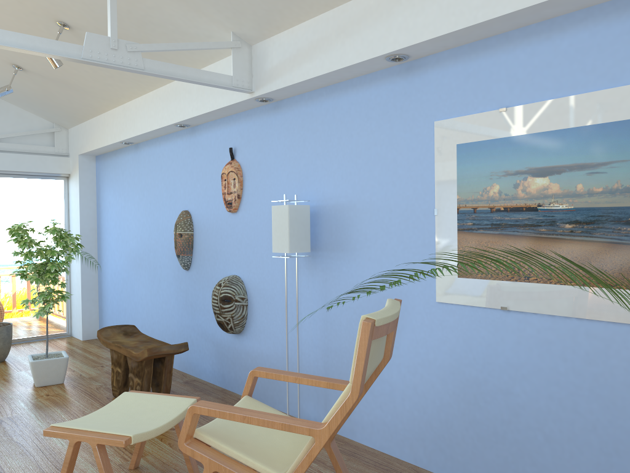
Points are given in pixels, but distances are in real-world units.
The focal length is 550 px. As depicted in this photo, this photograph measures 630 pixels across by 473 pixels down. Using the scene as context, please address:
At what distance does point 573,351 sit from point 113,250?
517cm

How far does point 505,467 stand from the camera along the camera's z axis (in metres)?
2.58

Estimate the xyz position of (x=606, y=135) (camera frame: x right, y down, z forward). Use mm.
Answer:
(1176, -406, 2202)

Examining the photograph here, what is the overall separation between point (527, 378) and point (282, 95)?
2.33 m

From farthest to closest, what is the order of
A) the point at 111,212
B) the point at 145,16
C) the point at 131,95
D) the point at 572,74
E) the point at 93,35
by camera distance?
the point at 111,212, the point at 131,95, the point at 145,16, the point at 93,35, the point at 572,74

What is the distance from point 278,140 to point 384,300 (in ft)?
4.70

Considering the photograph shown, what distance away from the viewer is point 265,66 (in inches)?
142

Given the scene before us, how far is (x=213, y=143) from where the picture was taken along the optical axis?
4518 millimetres

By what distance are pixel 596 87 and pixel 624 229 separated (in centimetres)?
59

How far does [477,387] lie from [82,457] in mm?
2256

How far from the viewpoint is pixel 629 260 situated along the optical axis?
7.04 feet

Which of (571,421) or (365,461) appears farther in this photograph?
(365,461)

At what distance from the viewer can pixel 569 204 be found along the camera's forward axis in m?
2.32

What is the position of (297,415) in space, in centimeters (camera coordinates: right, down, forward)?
(-12, 123, 375)

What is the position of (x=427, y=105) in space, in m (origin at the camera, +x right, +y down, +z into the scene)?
(0.59, -0.69, 2.87)

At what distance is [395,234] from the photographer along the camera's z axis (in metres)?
3.05

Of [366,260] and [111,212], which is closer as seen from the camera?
[366,260]

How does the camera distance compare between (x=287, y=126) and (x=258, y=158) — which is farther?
(x=258, y=158)

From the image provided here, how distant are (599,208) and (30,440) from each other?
3.47 metres

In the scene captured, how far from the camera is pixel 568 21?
7.59 ft

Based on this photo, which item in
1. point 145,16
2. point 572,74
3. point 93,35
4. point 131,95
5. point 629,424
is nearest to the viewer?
point 629,424

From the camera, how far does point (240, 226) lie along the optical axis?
13.9 ft

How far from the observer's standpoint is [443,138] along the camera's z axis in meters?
2.79
